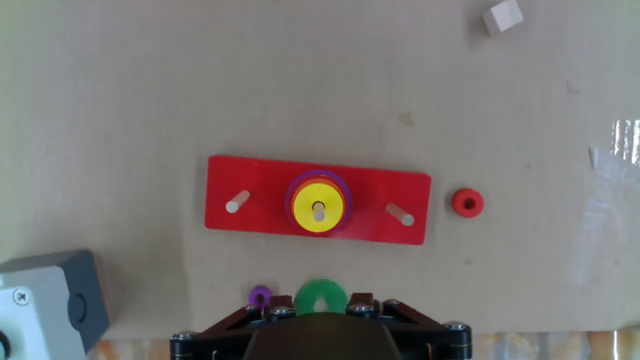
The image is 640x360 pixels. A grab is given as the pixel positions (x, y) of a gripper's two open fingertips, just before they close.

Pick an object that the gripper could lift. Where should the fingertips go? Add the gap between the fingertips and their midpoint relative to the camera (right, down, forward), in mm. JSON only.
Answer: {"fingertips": [[316, 154], [320, 239]], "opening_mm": 69, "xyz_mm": [-4, 9, 360]}

